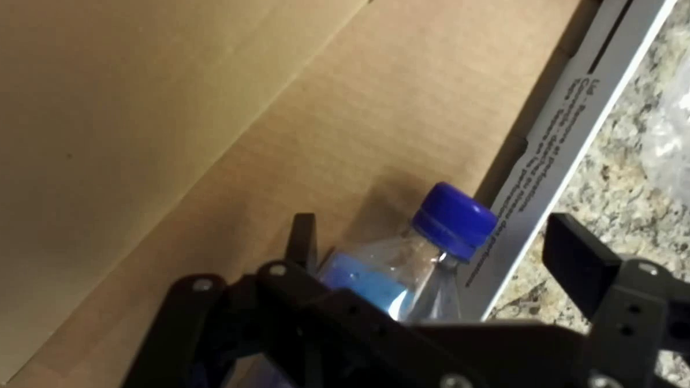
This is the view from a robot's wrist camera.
- distance camera to the shallow brown cardboard tray at (339, 114): 19.5cm.
- nearest pick (the point at (529, 64), the point at (660, 268)): The point at (660, 268).
- farther from viewpoint the point at (434, 202) vs the point at (150, 268): The point at (150, 268).
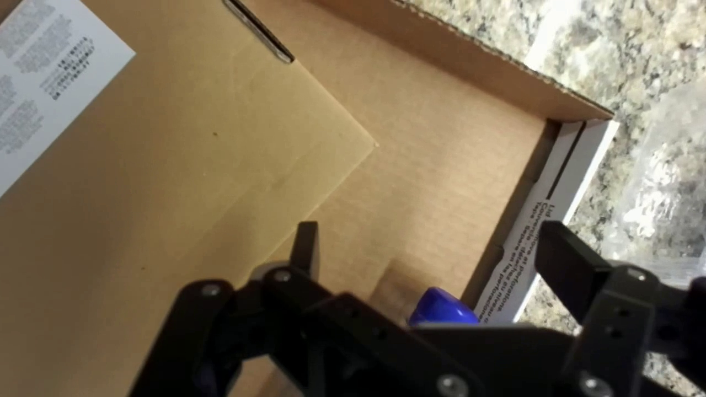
- distance camera to the point at (340, 283): 23.8cm.
- nearest pick (the shallow cardboard tray at (442, 165), the point at (492, 337)): The point at (492, 337).
- farther from viewpoint the point at (349, 306) vs the point at (482, 132): The point at (482, 132).
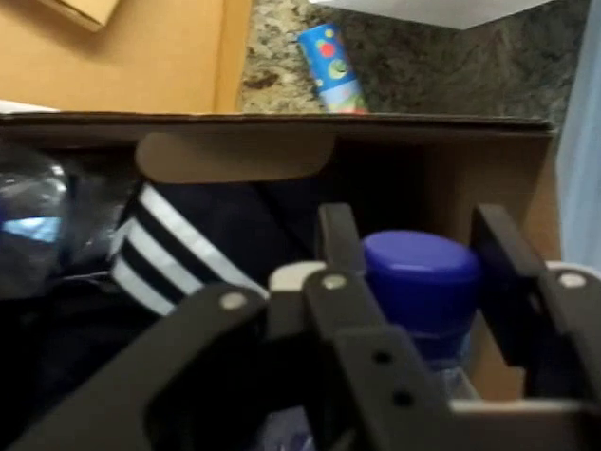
- distance camera to the point at (215, 234): 37.4cm.
- nearest pick (the point at (586, 362), the point at (103, 77)): The point at (586, 362).
- farther from viewpoint the point at (88, 341) vs the point at (153, 449): The point at (88, 341).
